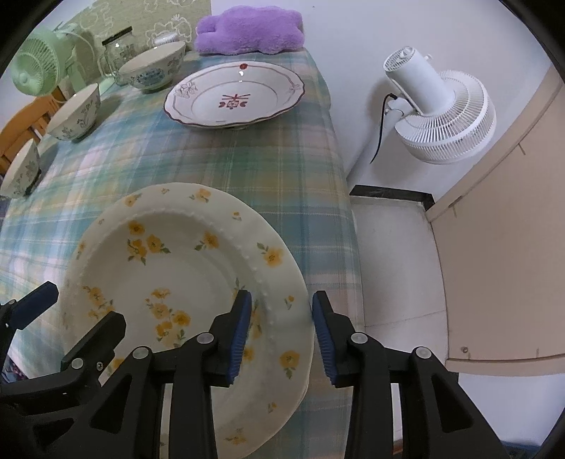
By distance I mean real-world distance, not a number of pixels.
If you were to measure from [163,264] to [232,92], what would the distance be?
0.246 m

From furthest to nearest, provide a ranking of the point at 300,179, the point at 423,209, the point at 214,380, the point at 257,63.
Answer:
the point at 423,209
the point at 257,63
the point at 300,179
the point at 214,380

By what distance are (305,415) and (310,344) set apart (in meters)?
0.078

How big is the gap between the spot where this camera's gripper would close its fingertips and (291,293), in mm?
11

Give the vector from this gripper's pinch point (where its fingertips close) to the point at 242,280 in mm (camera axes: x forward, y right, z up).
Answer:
(6, -25, 12)

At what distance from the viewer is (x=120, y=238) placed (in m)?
0.137

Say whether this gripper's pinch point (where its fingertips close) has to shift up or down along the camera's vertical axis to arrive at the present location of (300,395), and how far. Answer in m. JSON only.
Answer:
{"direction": "down", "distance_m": 0.051}

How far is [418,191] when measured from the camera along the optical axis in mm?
968

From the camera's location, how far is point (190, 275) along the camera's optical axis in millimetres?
149

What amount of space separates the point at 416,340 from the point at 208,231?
1.073 meters

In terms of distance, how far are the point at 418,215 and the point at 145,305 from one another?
4.153 feet

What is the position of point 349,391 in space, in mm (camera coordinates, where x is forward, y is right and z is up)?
(135, 54, -118)

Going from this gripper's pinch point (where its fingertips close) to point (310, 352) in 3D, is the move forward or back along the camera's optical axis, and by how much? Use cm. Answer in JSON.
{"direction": "back", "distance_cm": 1.9}

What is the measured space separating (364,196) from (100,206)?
1096 millimetres

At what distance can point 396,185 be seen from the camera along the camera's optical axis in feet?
3.111

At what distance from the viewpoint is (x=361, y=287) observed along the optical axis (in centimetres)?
17.4

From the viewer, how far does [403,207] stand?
104.4 cm

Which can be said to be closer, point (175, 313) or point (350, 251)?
point (175, 313)

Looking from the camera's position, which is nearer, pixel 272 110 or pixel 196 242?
pixel 196 242

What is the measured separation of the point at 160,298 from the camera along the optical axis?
0.143m

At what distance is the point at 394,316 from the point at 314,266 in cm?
89.9

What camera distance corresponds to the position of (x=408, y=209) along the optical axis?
1043 millimetres

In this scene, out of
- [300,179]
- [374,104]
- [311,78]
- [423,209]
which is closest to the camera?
[300,179]

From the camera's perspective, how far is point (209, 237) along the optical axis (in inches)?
5.56

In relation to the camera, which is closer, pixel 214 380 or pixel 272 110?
pixel 214 380

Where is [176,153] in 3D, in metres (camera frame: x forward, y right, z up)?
(0.209, -0.117, 0.099)

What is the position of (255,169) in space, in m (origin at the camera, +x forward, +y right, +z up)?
(0.203, -0.025, 0.070)
